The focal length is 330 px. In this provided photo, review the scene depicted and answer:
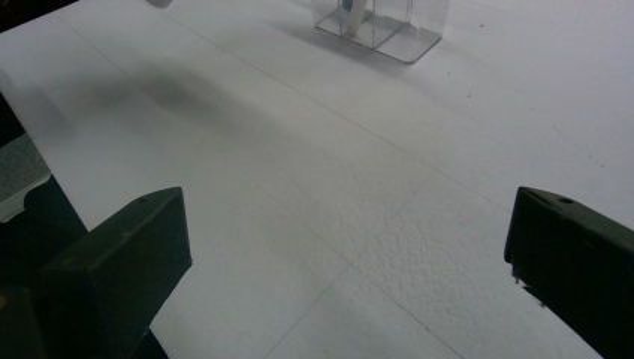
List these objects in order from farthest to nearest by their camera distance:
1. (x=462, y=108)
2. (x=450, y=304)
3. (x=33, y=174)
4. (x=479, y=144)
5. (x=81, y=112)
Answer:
(x=81, y=112) → (x=33, y=174) → (x=462, y=108) → (x=479, y=144) → (x=450, y=304)

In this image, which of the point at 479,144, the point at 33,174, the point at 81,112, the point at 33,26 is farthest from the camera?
the point at 33,26

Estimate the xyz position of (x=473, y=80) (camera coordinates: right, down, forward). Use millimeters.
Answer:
(135, -86, 277)

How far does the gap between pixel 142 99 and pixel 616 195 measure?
1.274 feet

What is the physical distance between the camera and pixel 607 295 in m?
0.064

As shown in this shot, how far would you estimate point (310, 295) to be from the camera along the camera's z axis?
189mm

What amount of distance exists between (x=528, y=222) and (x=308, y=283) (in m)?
0.135

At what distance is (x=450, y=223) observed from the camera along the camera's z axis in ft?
0.668

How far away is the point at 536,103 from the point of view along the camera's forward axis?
0.828 ft

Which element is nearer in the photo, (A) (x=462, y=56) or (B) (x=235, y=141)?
(B) (x=235, y=141)

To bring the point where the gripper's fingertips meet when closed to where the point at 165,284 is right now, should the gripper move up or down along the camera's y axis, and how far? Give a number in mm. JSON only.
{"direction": "down", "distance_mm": 17}

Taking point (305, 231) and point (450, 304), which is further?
point (305, 231)

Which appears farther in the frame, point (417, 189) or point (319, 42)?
point (319, 42)

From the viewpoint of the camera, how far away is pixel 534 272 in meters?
0.083

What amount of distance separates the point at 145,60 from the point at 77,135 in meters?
0.114

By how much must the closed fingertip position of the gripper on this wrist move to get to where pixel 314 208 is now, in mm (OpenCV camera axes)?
(-10, 11, 110)

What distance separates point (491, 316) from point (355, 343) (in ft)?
0.241

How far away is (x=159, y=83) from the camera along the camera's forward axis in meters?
0.331

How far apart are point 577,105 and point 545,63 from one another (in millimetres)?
53

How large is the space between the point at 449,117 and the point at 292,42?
0.184 meters

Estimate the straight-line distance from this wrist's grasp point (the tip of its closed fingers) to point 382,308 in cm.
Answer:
9.7

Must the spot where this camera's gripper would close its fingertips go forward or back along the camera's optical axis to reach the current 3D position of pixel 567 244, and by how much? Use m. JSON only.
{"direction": "back", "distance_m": 0.040}

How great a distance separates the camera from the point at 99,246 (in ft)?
0.205

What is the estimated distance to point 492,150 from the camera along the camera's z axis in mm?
232

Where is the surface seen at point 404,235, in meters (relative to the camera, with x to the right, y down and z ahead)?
(0.056, 0.035, 0.203)

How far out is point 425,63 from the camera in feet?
0.972

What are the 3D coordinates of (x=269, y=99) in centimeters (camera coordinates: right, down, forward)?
(-4.1, -7.3, 29.4)
